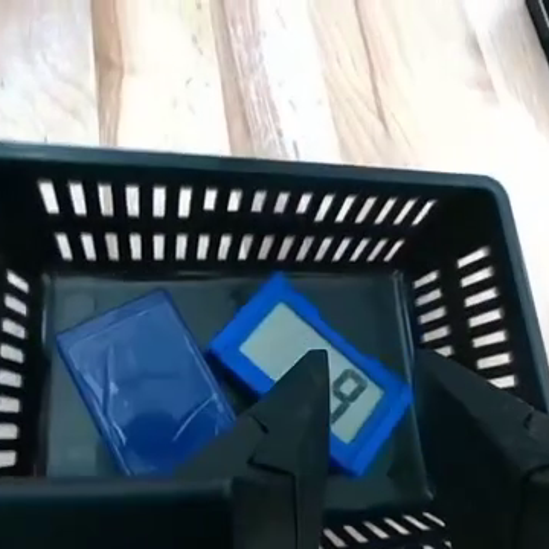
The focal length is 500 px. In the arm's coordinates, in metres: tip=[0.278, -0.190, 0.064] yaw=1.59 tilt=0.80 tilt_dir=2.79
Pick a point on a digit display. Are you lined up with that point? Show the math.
Digit display: at (282, 337)
Where the gripper would land if lowered vertically: (287, 404)
Gap right in the image: about -0.005 m
Gap up in the image: about 0.020 m
Image right, in the arm's axes = (cos(yaw), sin(yaw)) = (cos(1.59), sin(1.59)) = (-0.019, 1.000)
Image up, in the arm's axes = (-sin(yaw), cos(yaw)) = (-1.000, -0.019)
Move = gap right * image right + gap up * image up = -0.005 * (-0.019, 1.000) + 0.020 * (-1.000, -0.019) = (-0.020, -0.005) m
Goal = tip + move = (0.278, -0.190) + (-0.020, -0.005) = (0.258, -0.195) m
Distance to move = sqrt((-0.020)^2 + (-0.005)^2) = 0.021 m
Lined up (within 0.02 m)? 0.021 >= 0.02, so no
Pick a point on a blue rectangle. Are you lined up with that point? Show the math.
Blue rectangle: at (154, 398)
Where the gripper would land if lowered vertically: (287, 404)
Gap right in the image: about -0.042 m
Gap up in the image: about -0.002 m
Image right, in the arm's axes = (cos(yaw), sin(yaw)) = (cos(1.59), sin(1.59)) = (-0.019, 1.000)
Image up, in the arm's axes = (-sin(yaw), cos(yaw)) = (-1.000, -0.019)
Move = gap right * image right + gap up * image up = -0.042 * (-0.019, 1.000) + (-0.002) * (-1.000, -0.019) = (0.003, -0.042) m
Goal = tip + move = (0.278, -0.190) + (0.003, -0.042) = (0.281, -0.232) m
Distance to move = sqrt(0.003^2 + (-0.042)^2) = 0.042 m
Lined up (within 0.02 m)? 0.042 >= 0.02, so no
